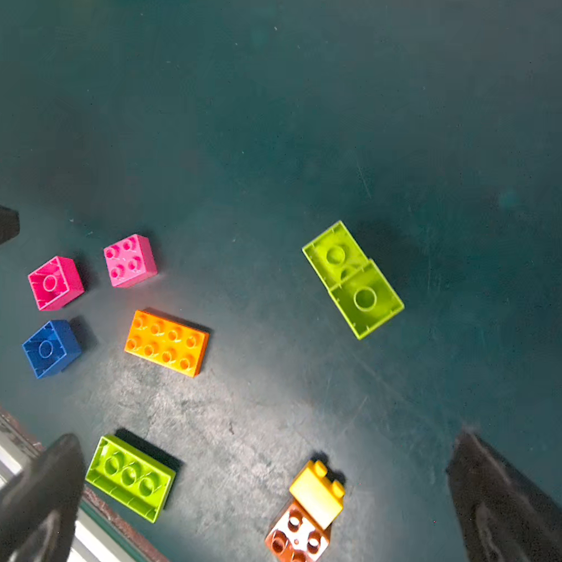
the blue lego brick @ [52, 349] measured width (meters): 0.042
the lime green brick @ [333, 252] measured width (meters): 0.032
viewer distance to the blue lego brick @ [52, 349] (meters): 0.310
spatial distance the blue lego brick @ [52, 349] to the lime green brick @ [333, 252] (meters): 0.243
